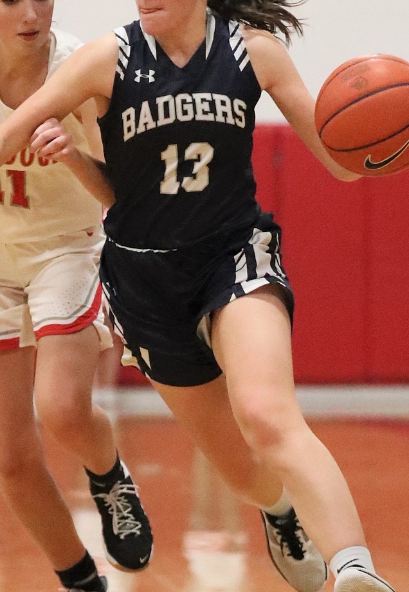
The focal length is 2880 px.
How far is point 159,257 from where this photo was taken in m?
6.07

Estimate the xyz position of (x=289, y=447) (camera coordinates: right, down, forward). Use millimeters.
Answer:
(158, 281, 5365)

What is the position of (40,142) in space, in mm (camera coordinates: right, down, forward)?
(-332, -312, 5829)

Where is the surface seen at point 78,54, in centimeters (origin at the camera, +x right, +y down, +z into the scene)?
(-26, -51, 605)

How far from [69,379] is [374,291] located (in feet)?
46.1

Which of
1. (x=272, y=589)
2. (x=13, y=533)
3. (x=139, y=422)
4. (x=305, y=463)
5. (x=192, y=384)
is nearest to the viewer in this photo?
(x=305, y=463)

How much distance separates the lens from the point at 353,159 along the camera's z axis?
19.5ft

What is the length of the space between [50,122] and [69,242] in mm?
1057

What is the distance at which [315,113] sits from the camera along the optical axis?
603cm

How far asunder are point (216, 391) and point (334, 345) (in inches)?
558

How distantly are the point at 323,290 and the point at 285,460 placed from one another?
595 inches

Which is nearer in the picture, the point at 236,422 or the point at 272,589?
the point at 236,422

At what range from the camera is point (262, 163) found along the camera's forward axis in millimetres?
20136

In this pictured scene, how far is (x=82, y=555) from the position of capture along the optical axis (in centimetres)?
702

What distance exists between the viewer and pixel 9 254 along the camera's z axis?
22.5 ft

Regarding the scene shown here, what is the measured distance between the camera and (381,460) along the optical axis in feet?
45.7

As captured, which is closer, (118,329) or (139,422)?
(118,329)

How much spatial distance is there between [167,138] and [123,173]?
0.72ft

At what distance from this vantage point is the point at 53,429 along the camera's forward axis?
6577mm

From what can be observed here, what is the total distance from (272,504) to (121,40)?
4.06 feet

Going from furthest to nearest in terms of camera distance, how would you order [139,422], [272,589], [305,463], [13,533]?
[139,422] > [13,533] > [272,589] > [305,463]

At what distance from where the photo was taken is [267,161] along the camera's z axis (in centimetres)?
2011

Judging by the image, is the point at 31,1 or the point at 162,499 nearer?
the point at 31,1
